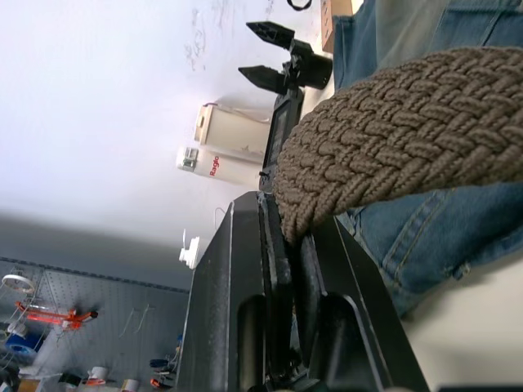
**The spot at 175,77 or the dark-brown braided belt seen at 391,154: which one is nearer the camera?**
The dark-brown braided belt seen at 391,154.

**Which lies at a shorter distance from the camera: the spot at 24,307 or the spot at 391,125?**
The spot at 391,125.

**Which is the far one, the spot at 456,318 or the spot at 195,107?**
The spot at 195,107.

